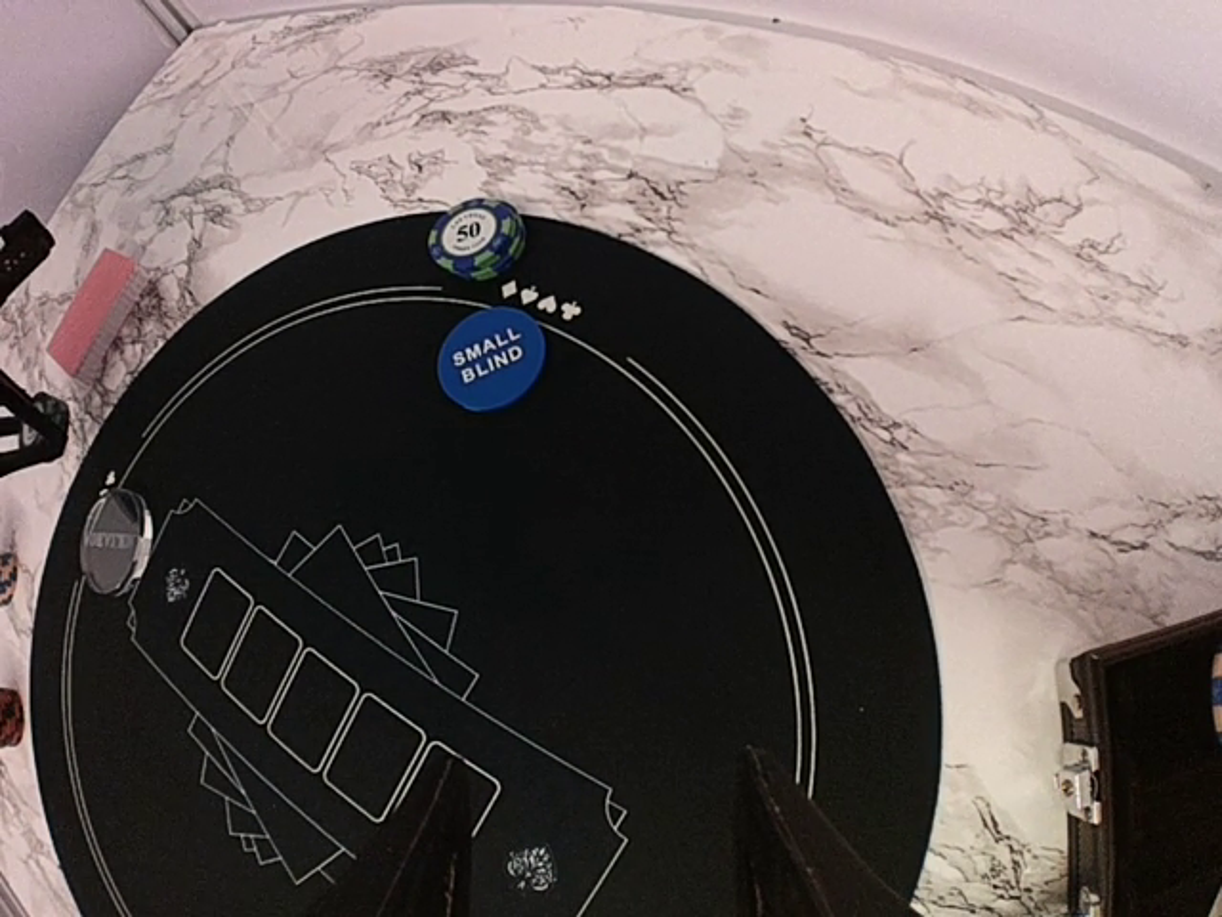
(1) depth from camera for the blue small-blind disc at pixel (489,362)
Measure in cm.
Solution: About 27.5 centimetres
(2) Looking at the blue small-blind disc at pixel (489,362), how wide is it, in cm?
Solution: About 4.8 centimetres
